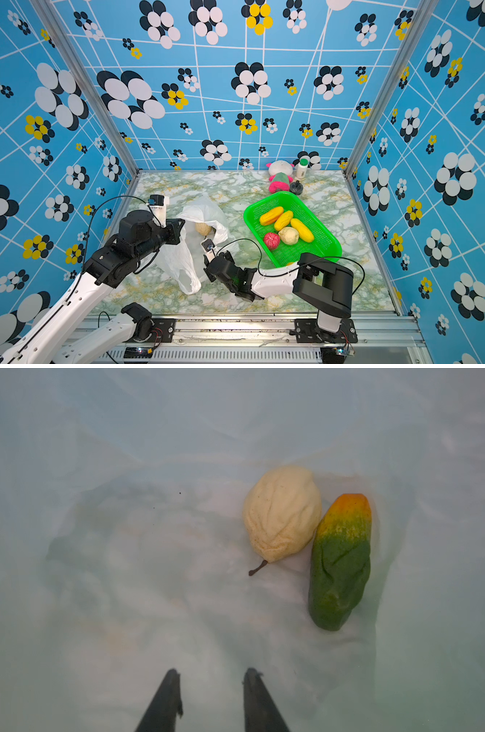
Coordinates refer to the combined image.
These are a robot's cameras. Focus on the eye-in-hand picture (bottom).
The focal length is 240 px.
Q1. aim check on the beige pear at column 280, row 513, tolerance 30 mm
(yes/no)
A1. No.

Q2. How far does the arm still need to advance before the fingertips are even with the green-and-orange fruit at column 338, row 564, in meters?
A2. 0.102 m along the approach axis.

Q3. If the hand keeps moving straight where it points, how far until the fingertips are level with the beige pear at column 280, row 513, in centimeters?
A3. Roughly 13.4 cm.

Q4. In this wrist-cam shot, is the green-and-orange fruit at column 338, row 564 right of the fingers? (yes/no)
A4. Yes.

